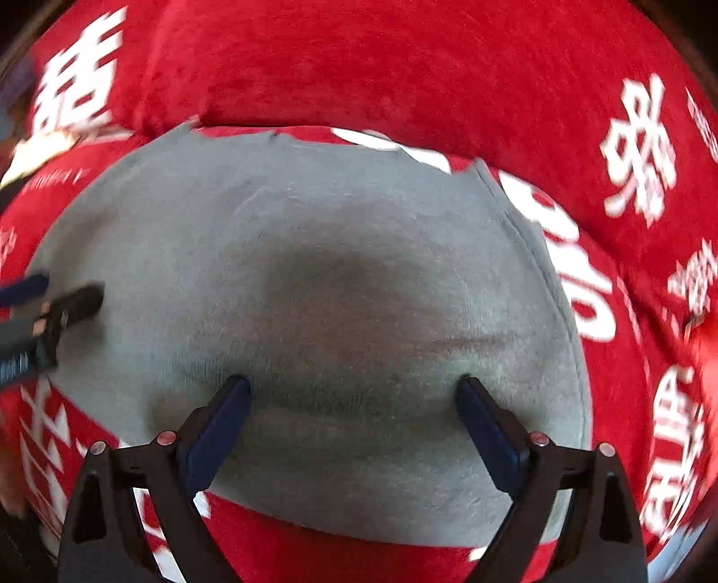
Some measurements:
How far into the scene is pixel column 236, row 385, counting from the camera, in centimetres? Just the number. 9.7
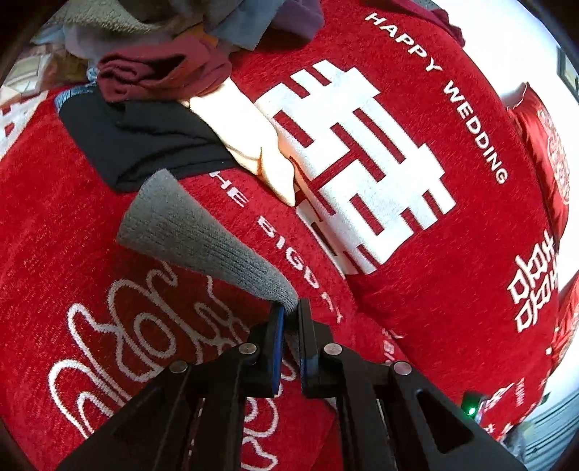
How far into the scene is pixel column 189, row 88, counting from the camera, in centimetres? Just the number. 19.7
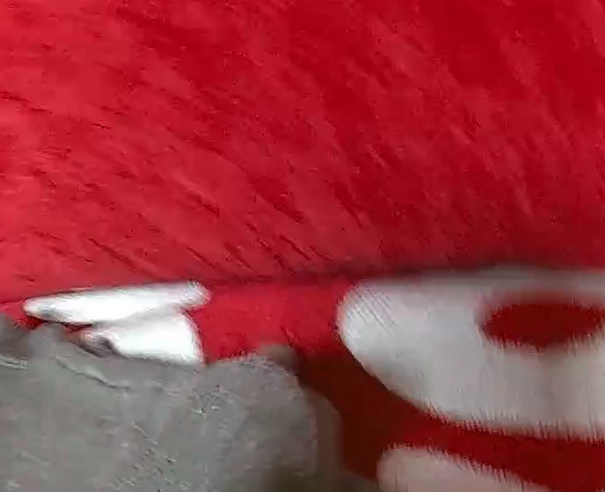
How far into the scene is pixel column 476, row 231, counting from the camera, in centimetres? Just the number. 14.3
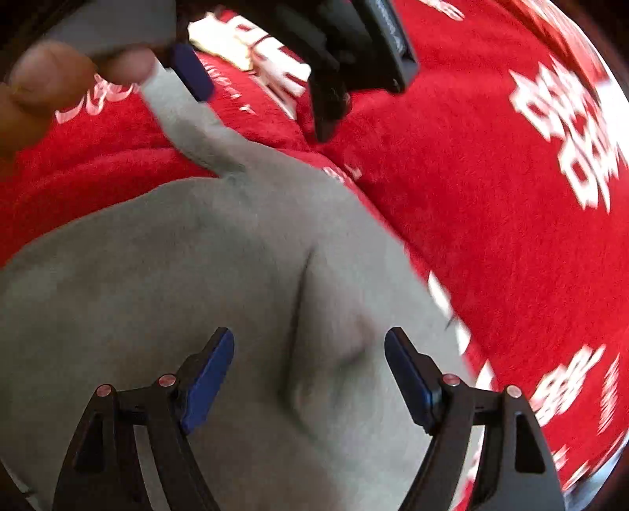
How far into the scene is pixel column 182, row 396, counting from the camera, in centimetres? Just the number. 6.4
